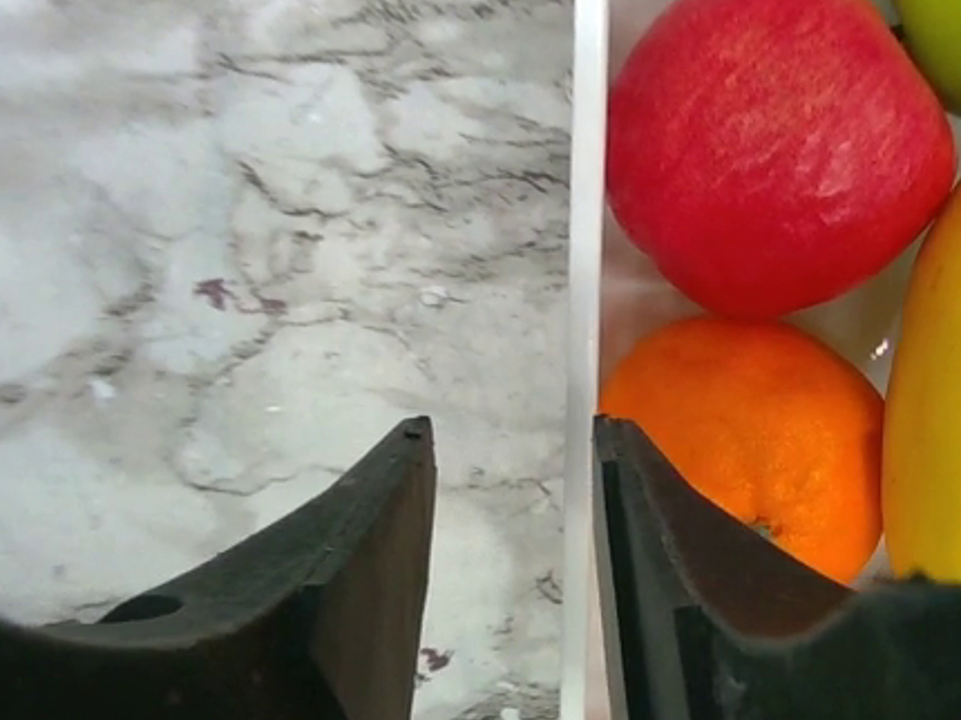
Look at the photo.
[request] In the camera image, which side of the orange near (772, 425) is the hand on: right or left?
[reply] Left
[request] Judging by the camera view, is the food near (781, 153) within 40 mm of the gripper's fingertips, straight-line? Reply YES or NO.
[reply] NO
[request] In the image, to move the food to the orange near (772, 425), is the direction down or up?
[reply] Down
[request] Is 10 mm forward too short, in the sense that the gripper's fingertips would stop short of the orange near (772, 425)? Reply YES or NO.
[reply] YES
